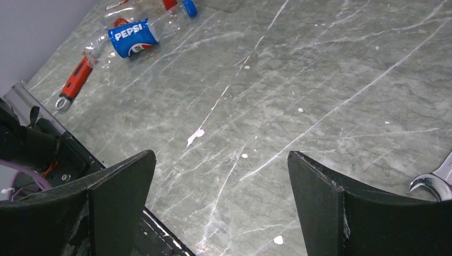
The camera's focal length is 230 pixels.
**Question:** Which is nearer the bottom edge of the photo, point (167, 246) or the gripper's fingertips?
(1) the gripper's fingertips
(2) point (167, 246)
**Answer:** 2

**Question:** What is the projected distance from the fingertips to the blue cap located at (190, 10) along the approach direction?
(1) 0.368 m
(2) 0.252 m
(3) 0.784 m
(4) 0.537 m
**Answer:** 1

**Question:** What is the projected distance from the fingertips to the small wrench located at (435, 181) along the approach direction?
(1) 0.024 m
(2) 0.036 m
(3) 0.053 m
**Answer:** 1

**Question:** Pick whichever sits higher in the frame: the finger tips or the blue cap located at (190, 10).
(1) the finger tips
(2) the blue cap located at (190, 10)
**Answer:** 2

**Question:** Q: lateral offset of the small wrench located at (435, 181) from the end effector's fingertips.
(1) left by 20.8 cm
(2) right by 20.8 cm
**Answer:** 2

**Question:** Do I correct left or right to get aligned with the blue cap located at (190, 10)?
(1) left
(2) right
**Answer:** 1

